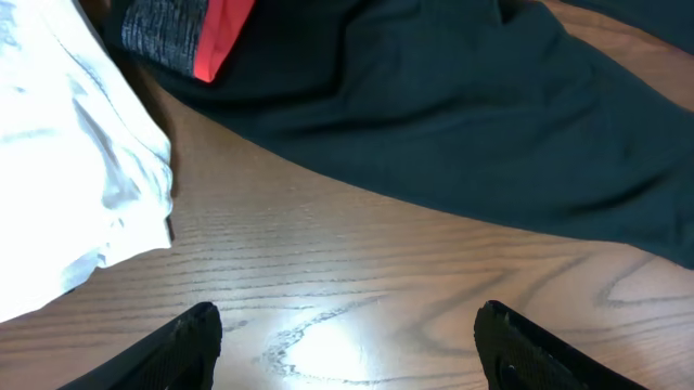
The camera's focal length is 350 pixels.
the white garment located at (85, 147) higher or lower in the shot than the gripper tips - Higher
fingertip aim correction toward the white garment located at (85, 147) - Left 12.7 cm / up 1.9 cm
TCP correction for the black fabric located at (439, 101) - Right 6.8 cm / up 2.0 cm
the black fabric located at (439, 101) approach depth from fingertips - 19.6 cm
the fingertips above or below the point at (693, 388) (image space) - Above
